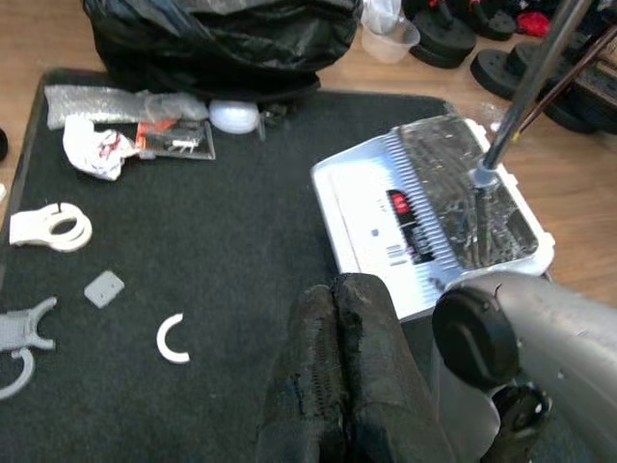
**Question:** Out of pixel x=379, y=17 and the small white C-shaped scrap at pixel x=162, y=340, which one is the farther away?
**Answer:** Pixel x=379, y=17 is farther.

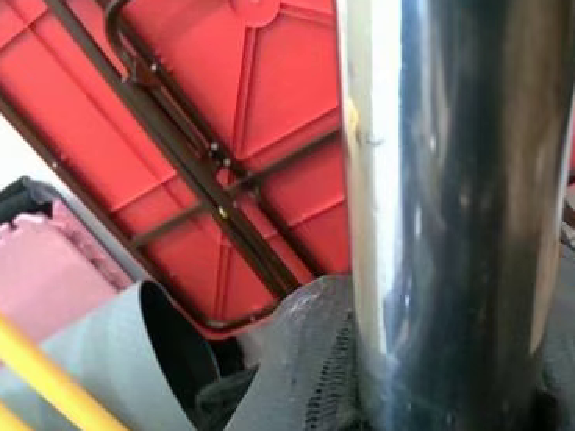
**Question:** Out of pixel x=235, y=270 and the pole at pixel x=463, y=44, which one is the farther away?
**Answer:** Pixel x=235, y=270 is farther.

